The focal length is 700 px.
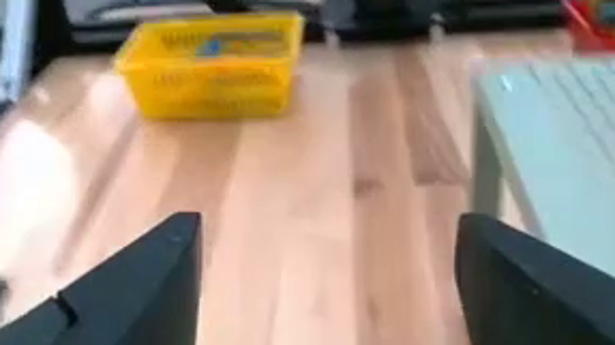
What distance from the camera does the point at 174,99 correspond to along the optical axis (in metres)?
0.582

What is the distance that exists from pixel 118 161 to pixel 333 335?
0.253 metres

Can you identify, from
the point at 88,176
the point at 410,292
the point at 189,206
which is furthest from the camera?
the point at 88,176

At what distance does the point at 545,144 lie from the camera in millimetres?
247

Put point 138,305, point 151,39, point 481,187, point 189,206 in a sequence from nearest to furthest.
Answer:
1. point 138,305
2. point 481,187
3. point 189,206
4. point 151,39

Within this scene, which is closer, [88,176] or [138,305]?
[138,305]

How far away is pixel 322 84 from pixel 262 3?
22.0 centimetres

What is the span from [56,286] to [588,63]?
1.032 ft

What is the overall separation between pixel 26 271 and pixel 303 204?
0.182 m

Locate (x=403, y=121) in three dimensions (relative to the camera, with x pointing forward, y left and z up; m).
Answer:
(0.568, -0.077, 0.042)

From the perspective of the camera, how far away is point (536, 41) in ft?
2.275

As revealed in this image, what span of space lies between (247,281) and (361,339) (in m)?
0.080

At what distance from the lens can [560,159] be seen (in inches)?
9.36

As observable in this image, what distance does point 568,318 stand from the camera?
76mm

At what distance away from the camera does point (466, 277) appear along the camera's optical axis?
10.3 centimetres

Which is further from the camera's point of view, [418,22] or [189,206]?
[418,22]

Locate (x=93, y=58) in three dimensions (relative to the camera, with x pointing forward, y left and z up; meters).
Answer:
(0.741, 0.234, 0.124)

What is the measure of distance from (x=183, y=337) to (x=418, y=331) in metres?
0.289

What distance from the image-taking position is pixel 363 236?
440 mm

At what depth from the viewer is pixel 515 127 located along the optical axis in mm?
260

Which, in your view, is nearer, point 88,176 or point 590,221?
point 590,221

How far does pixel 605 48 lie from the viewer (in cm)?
54.9

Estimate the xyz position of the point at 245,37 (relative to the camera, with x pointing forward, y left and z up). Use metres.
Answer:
(0.654, 0.060, 0.129)
